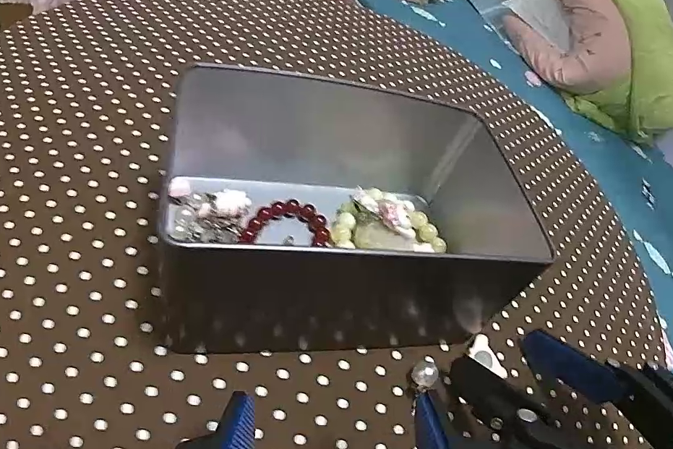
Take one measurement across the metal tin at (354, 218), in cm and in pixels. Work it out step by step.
Real span ≈ 11.7 cm
Edges: (354, 83), (354, 350)
Apparent span = 350 - 83 = 267 px
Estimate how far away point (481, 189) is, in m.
0.206
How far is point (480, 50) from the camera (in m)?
1.223
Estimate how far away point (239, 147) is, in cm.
19.9
